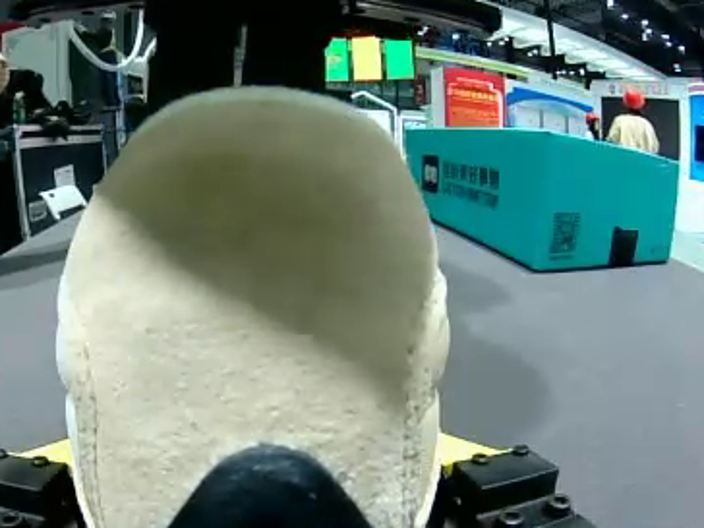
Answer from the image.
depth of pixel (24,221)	147.8 cm.
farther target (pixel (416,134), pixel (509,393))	Pixel (416,134).
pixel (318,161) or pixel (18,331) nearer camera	Pixel (318,161).
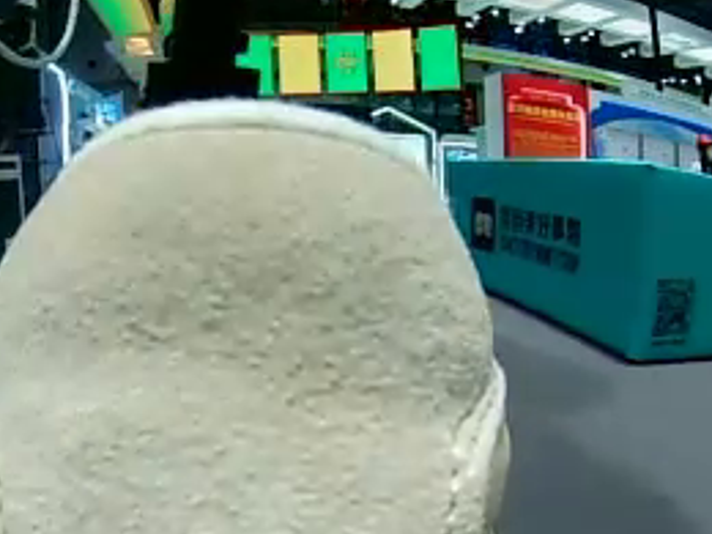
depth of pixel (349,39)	695.8 cm.
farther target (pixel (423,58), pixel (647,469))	Pixel (423,58).
